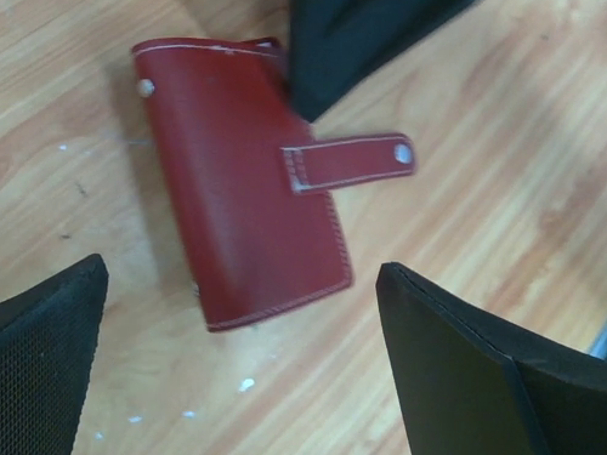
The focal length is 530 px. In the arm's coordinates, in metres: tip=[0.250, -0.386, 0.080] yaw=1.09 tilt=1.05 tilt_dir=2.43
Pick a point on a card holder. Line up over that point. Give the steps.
Card holder: pixel (251, 174)
Where the gripper would land: (207, 269)
Offset right in the image ≈ 0.017 m
Offset up in the image ≈ 0.035 m
Image right, in the arm's axes = (cos(yaw), sin(yaw)) = (cos(1.09), sin(1.09)) = (0.462, 0.887)
Image up, in the arm's axes = (-sin(yaw), cos(yaw)) = (-0.887, 0.462)
Move = offset right * image right + offset up * image up = 0.017 * (0.462, 0.887) + 0.035 * (-0.887, 0.462) = (-0.023, 0.031) m
Goal = tip + move = (0.250, -0.386) + (-0.023, 0.031) = (0.227, -0.355) m
Distance to move = sqrt((-0.023)^2 + 0.031^2) = 0.039 m
Lined up to begin with (within 0.02 m)? 0.039 >= 0.02, so no
